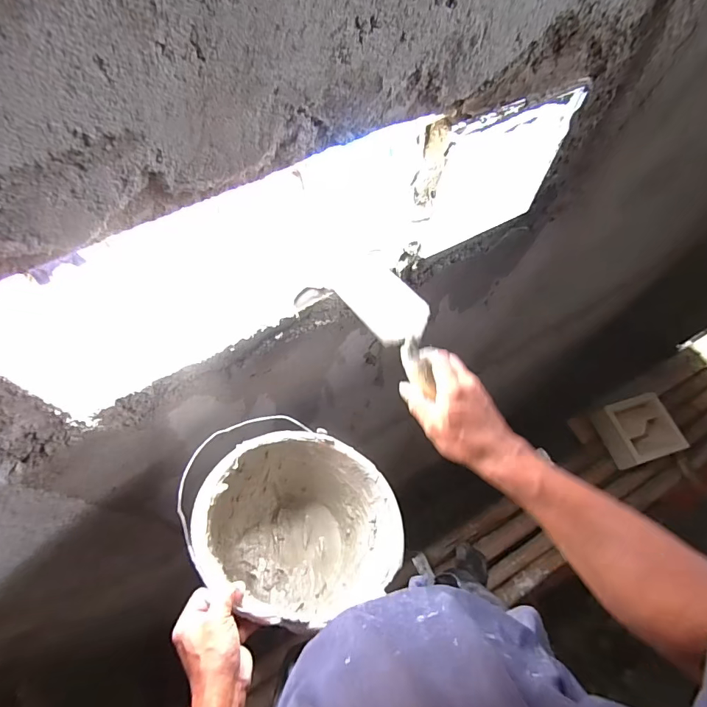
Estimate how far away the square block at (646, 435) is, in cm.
135.5
